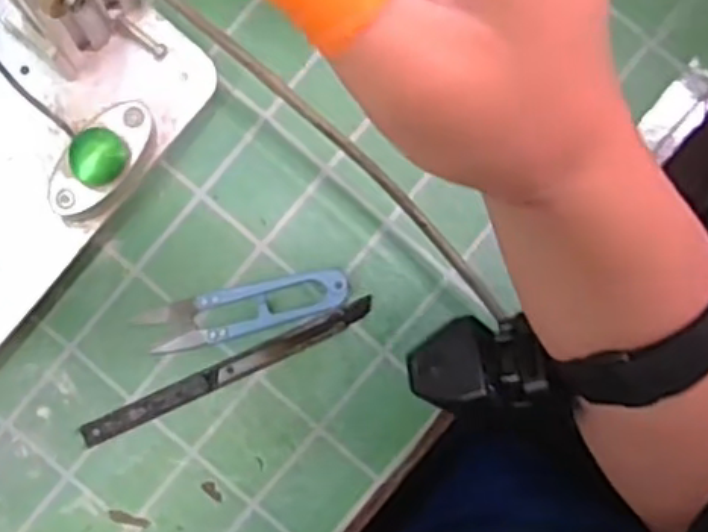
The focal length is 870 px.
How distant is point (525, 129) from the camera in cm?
21.3

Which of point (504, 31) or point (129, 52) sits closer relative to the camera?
point (504, 31)

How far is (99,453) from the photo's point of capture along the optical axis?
1.318ft

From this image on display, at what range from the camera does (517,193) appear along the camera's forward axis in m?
0.237

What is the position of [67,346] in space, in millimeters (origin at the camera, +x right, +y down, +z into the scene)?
(-137, 39, 400)

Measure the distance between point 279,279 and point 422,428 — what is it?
0.320 ft

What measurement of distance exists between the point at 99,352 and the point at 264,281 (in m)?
0.086

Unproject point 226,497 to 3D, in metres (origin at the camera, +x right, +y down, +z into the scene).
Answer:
(-0.062, 0.112, 0.410)

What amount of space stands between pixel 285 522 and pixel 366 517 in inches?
1.52

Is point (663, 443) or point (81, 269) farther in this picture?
point (81, 269)

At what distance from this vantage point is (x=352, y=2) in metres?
0.183

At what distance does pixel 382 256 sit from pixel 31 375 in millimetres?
177

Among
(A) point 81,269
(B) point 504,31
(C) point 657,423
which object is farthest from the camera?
(A) point 81,269

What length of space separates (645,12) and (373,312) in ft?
0.632

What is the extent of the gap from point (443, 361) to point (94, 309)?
17.4 centimetres

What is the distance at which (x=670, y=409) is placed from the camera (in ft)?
1.144

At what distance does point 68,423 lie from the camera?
39.8cm

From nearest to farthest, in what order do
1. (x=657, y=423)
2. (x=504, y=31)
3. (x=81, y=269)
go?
(x=504, y=31)
(x=657, y=423)
(x=81, y=269)

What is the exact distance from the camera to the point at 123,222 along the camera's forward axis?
0.405m

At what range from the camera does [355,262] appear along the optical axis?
16.37 inches

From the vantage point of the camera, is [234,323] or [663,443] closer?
[663,443]

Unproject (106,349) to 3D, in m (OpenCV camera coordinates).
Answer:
(-0.119, 0.040, 0.403)

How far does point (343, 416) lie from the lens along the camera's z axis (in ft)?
1.367
